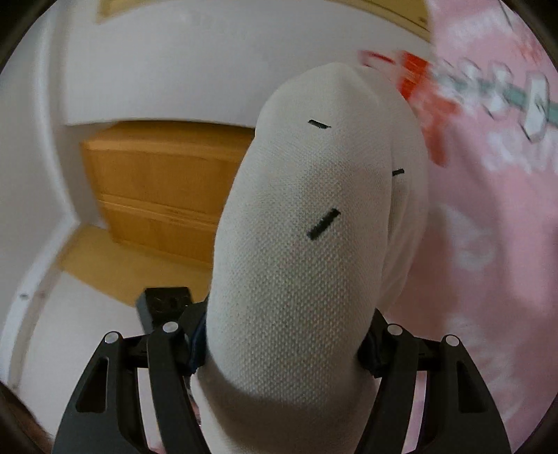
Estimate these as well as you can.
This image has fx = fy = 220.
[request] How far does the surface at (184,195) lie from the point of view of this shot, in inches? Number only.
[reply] 46.3
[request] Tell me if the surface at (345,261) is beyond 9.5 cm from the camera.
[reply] No
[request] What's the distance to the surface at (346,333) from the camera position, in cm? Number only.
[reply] 6.7
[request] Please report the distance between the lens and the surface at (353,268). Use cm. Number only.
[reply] 7.3
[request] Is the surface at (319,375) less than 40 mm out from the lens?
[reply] No
